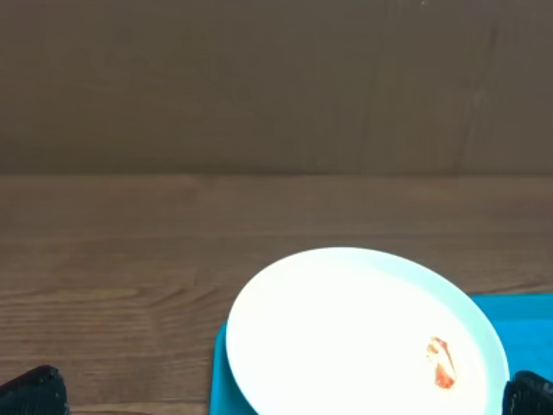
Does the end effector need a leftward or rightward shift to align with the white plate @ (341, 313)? right
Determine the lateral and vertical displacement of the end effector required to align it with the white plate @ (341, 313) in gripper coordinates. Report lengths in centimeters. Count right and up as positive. 4.3, -13.8
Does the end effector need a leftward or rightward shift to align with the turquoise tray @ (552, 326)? right
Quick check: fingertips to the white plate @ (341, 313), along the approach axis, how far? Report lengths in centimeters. 21.3
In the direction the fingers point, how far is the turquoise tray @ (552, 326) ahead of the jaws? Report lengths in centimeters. 22.1
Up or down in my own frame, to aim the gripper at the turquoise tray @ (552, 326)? down
